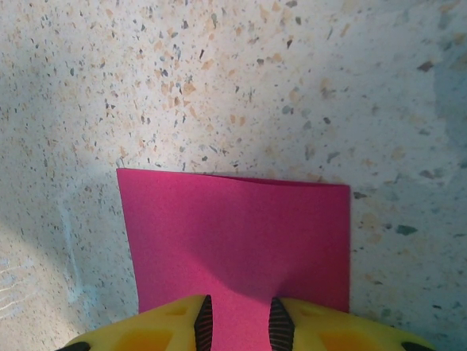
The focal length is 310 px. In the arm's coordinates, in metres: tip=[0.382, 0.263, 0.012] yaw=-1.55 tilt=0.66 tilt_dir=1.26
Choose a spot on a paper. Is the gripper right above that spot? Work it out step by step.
Paper: at (244, 242)
Going straight down, the gripper lands at: (253, 301)
Offset right in the image ~ -0.004 m
Offset up in the image ~ 0.019 m
Image right, in the arm's axes = (cos(yaw), sin(yaw)) = (cos(-1.55), sin(-1.55)) = (0.021, -1.000)
Image up, in the arm's axes = (-sin(yaw), cos(yaw)) = (1.000, 0.021)
Move = offset right * image right + offset up * image up = -0.004 * (0.021, -1.000) + 0.019 * (1.000, 0.021) = (0.019, 0.004) m
New position = tip + move = (0.382, 0.263) + (0.019, 0.004) = (0.401, 0.267) m
Length of the move = sqrt(0.019**2 + 0.004**2) = 0.019 m
Lined up (within 0.02 m)? 0.019 < 0.02, so yes
